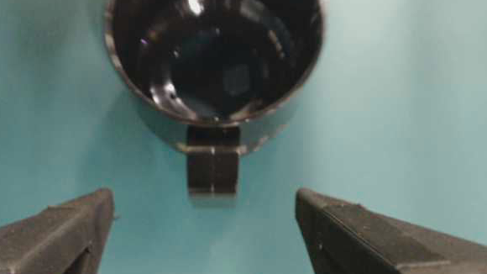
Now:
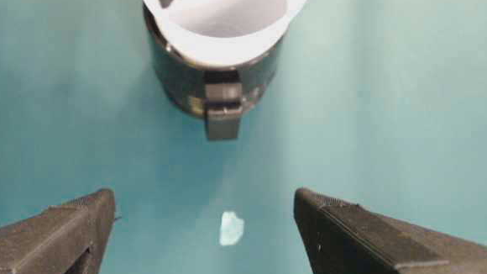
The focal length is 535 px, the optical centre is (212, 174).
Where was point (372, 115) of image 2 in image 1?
[429, 138]
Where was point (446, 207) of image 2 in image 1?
out of view
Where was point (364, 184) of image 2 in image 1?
hidden
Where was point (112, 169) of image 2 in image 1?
hidden
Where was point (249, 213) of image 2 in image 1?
out of view
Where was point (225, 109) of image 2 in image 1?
moved
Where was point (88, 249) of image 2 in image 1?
on the gripper
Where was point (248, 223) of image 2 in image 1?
out of view
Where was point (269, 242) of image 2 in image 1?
out of view
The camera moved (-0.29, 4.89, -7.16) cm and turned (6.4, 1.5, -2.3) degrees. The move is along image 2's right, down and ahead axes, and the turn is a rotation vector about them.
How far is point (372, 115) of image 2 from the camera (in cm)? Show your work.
Match in image 1: (429, 138)
Lens distortion: small
With the camera's turn undone = (429, 138) rotated by (-6.4, -1.5, 2.3) degrees = (413, 206)
Disparity in y = 206 - 115 = 91 px
Pixels from centre = 206 - 174 = 32 px
Depth = (focal length * move down - pixels from centre * move ahead) / disparity = (535 * 4.89 - 32 * (-7.16)) / 91 = (2616.15 - (-229.12)) / 91 = 2845.27 / 91 = 31.3 cm
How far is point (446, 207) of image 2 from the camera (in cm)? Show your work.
Match in image 1: out of view, so can't triangulate
Depth: about 29.3 cm
